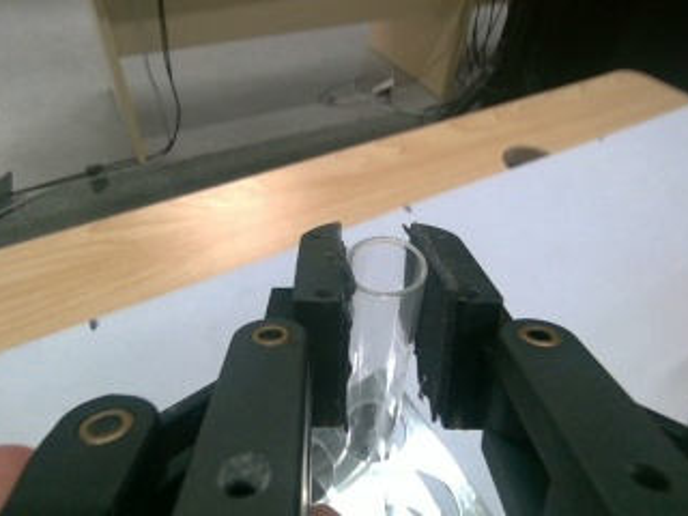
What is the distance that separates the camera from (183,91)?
1.77 m

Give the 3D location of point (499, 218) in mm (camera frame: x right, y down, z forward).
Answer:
(103, -26, 312)

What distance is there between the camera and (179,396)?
20.8cm

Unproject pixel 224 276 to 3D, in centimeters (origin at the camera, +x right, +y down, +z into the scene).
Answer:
(-6.7, 1.0, 26.1)

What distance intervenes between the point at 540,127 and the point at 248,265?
316mm

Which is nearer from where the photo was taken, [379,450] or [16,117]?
[379,450]

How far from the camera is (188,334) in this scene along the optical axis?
0.23m

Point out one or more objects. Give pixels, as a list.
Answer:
- clear glass test tube (385, 295)

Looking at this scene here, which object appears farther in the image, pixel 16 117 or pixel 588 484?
pixel 16 117

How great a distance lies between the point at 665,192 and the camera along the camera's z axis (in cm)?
34.5

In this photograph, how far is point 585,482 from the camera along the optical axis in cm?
5.0

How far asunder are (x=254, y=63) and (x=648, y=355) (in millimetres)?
2014

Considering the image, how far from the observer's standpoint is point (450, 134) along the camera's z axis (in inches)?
16.52

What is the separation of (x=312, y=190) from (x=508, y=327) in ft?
0.94

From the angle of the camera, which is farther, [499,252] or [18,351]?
[499,252]

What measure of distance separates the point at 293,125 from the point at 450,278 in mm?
1627

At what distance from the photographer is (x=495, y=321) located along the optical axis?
3.15 inches

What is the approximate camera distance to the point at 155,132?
157.1 centimetres
